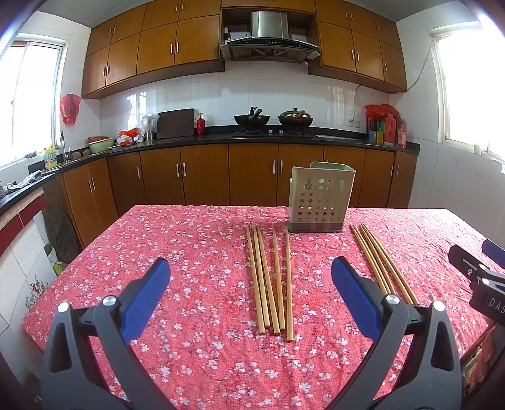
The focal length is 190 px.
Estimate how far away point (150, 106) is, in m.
1.751
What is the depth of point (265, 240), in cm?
39.1
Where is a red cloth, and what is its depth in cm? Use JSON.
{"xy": [200, 348], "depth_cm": 17.1}
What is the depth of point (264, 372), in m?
0.146
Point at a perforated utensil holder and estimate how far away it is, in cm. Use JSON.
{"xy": [321, 188], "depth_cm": 37.1}
